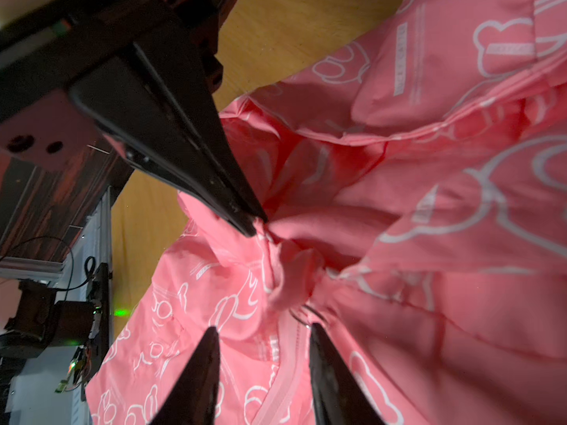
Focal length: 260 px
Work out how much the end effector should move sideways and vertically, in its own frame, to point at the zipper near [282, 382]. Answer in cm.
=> 1.8 right / 9.2 down
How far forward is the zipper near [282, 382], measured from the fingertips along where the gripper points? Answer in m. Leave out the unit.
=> 0.037
